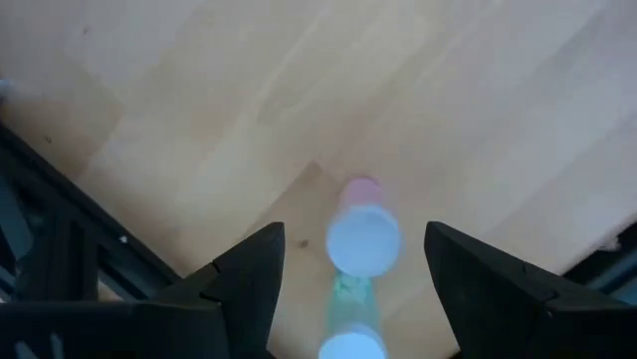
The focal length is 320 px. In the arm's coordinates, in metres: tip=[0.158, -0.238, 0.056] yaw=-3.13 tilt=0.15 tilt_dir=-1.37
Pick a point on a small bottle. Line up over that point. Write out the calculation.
Small bottle: at (363, 230)
Going straight down, the gripper lands at: (351, 238)
Gap right in the image ≈ 0.005 m
Gap up in the image ≈ 0.003 m
Image right, in the arm's axes = (cos(yaw), sin(yaw)) = (cos(-3.13), sin(-3.13)) = (-1.000, -0.012)
Image up, in the arm's axes = (-sin(yaw), cos(yaw)) = (0.012, -1.000)
Move = gap right × image right + gap up × image up = 0.005 × (-1.000, -0.012) + 0.003 × (0.012, -1.000) = (-0.005, -0.003) m
Goal = tip + move = (0.158, -0.238) + (-0.005, -0.003) = (0.153, -0.241) m
Length of the move = √((-0.005)² + (-0.003)²) = 0.006 m
Already lined up (within 0.02 m)? 0.006 < 0.02, so yes
